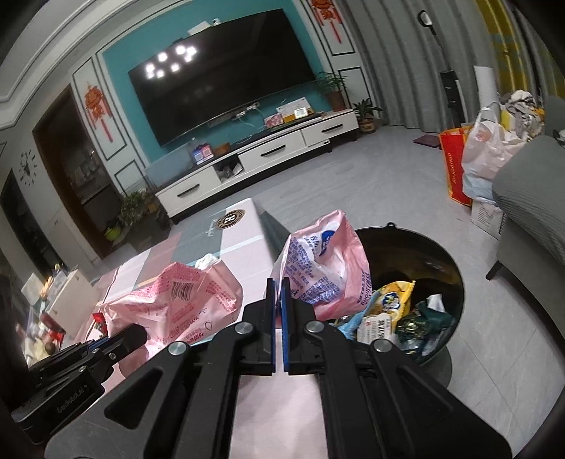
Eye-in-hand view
[INFO] relative depth pixel <162, 218> wrt pixel <201, 250>: 1.3 m
[INFO] estimated 3D distance, pixel <341, 390> to pixel <96, 257>: 3.3 m
[INFO] depth to pixel <355, 173>: 1.4 m
[INFO] camera-to-pixel <400, 120> distance: 1.9 m
[INFO] distant one of pixel <341, 390>, pixel <386, 173>: pixel <386, 173>
[INFO] pixel <201, 250> ↔ pixel <386, 173> distance: 1.3 m
[INFO] pixel <96, 257> depth value: 2.2 m
[INFO] 3D dist pixel <400, 120> to pixel <355, 173>: 1.3 m
